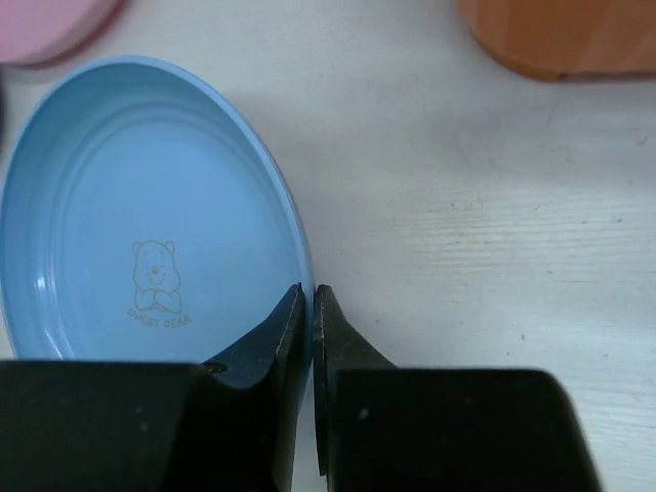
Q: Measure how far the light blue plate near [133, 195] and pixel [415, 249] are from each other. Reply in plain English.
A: The vector from the light blue plate near [133, 195] to pixel [415, 249] has a length of 145 millimeters.
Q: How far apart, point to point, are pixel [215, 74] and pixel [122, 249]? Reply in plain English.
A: The segment joining pixel [215, 74] and pixel [122, 249] has a length of 124 millimeters.
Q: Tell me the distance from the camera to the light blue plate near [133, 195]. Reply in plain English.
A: Relative to the camera, the light blue plate near [133, 195] sits at a depth of 201 millimeters.
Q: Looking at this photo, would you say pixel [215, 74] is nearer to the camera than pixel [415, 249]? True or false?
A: false
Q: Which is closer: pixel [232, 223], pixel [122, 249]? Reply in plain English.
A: Of pixel [122, 249] and pixel [232, 223], the one nearer the lens is pixel [232, 223].
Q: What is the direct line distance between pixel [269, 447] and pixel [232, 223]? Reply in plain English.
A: A string stretched from pixel [269, 447] to pixel [232, 223] would measure 130 millimeters.
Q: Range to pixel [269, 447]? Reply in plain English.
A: From where the picture was taken, pixel [269, 447] is about 61 millimeters away.
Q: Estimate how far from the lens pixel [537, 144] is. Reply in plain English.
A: Pixel [537, 144] is at a depth of 191 millimeters.
